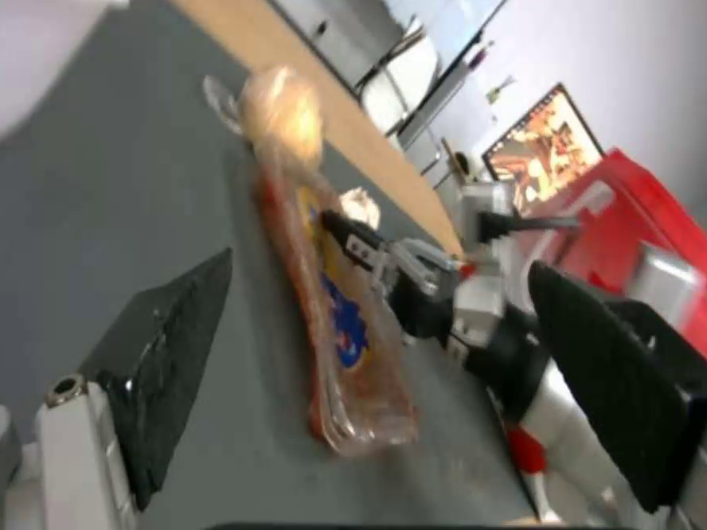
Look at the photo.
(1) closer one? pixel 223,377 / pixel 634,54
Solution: pixel 223,377
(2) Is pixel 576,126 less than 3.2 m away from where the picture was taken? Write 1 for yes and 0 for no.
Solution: 1
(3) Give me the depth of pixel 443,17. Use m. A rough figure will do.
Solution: 3.0
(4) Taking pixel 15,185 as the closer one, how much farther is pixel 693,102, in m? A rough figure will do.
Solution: 3.8
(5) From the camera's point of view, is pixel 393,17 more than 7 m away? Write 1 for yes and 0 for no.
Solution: 0
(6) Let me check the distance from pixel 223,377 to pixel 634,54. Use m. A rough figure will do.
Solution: 4.5
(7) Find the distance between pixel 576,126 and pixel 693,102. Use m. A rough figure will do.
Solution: 3.7
